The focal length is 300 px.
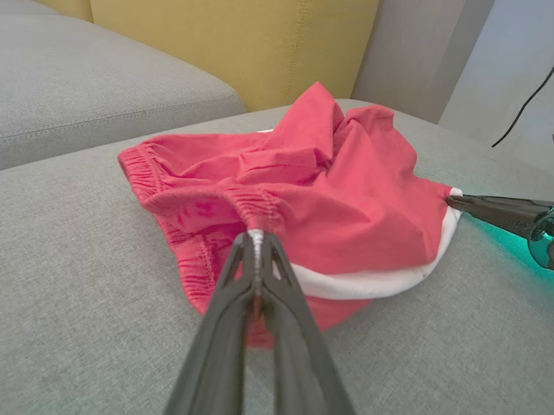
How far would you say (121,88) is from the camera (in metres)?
0.506

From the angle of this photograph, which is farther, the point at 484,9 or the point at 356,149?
the point at 484,9

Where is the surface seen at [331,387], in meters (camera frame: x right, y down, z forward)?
(0.011, 0.035, 0.056)

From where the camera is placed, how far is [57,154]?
1.353 ft

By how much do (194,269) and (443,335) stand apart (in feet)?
0.505

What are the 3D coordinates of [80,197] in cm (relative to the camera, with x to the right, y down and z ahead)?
(-15.3, -0.8, 21.9)

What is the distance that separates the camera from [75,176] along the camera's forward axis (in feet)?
0.809

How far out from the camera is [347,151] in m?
0.260

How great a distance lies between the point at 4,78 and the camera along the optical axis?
45.7 cm

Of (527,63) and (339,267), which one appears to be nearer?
(339,267)

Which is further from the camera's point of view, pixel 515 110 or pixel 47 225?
pixel 515 110

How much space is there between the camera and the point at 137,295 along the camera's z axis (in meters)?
0.157

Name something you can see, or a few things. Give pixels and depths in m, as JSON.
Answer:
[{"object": "garment", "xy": [328, 212], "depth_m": 0.136}, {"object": "yellow backrest", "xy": [243, 37], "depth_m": 0.679}, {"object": "grey sofa seat", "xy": [51, 85], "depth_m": 0.459}]

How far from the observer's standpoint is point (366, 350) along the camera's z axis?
0.161 metres

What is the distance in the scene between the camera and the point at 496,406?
15.5cm

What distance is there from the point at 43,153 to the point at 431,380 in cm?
51.5

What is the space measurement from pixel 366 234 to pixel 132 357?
12.5cm

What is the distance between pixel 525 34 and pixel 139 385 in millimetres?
1091
